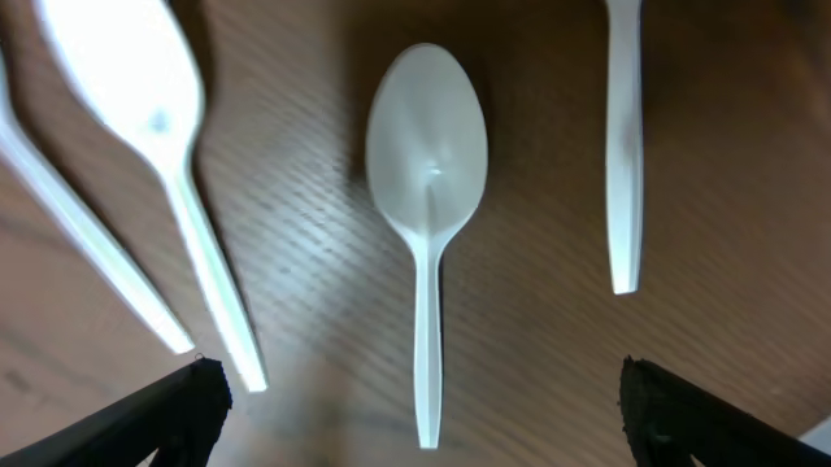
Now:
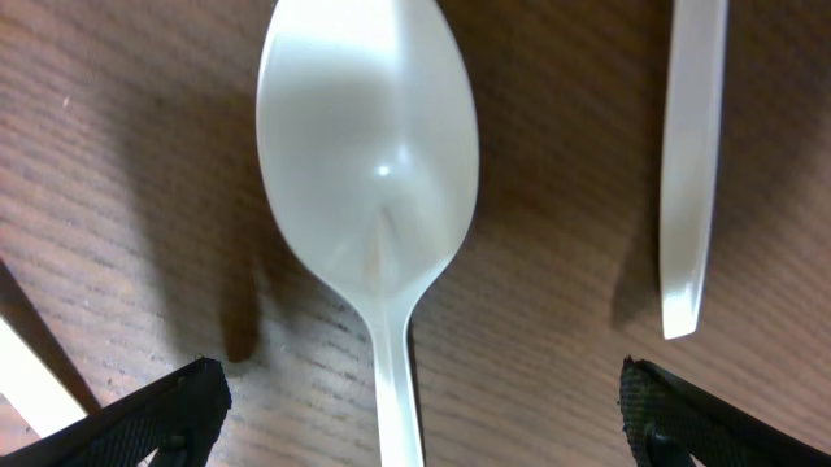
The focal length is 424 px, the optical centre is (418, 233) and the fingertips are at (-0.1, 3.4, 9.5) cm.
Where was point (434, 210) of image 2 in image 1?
[459, 190]
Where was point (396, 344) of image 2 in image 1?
[431, 278]
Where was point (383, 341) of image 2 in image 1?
[423, 275]
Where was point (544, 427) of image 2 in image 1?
[527, 351]
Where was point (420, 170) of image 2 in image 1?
[452, 165]
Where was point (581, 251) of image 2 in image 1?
[553, 225]
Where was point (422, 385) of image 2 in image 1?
[445, 310]
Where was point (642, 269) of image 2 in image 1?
[595, 241]
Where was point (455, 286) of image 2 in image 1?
[469, 240]
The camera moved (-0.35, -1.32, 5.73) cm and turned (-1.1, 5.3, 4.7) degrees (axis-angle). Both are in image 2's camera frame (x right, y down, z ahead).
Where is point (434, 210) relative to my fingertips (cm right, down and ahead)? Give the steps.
In image 1: (459, 190)
Lens distortion: small
With the camera's turn undone = (459, 190) rotated by (1.1, -5.3, -4.7) degrees = (416, 180)
Shift in y = 180 - 210 = -30 px
Pixels from centre = 180 - 233 = -53 px
Depth = (focal length × move down - pixels from centre × move ahead) / shift = (424 × (-1.32) - (-53) × 5.73) / (-30) = (-559.68 - (-303.69)) / (-30) = -255.99 / (-30) = 8.5 cm
Right of the camera = (x - centre x) × depth / focal length = (434 - 418) × 8.5 / 424 = 0.3 cm
Down from the camera = (y - centre y) × depth / focal length = (210 - 233) × 8.5 / 424 = -0.5 cm
From the fingertips = (right, down, depth) - fingertips = (0.3, -0.5, 8.5) - (-0.1, 3.4, 9.5) = (0.4, -3.9, -1.0) cm
Is that point where the fingertips would close? no
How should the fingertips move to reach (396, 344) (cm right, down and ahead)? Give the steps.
In image 1: (431, 278)
Lens distortion: small
With the camera's turn undone = (431, 278) rotated by (1.1, -5.3, -4.7) degrees = (395, 270)
Shift in y = 270 - 344 = -74 px
Pixels from centre = 270 - 233 = 37 px
Depth = (focal length × move down - pixels from centre × move ahead) / shift = (424 × (-1.32) - 37 × 5.73) / (-74) = (-559.68 - 212.01) / (-74) = -771.69 / (-74) = 10.4 cm
Right of the camera = (x - centre x) × depth / focal length = (396 - 418) × 10.4 / 424 = -0.5 cm
Down from the camera = (y - centre y) × depth / focal length = (344 - 233) × 10.4 / 424 = 2.7 cm
From the fingertips = (right, down, depth) - fingertips = (-0.5, 2.7, 10.4) - (-0.1, 3.4, 9.5) = (-0.4, -0.7, 0.9) cm
Is that point where the fingertips would close? maybe
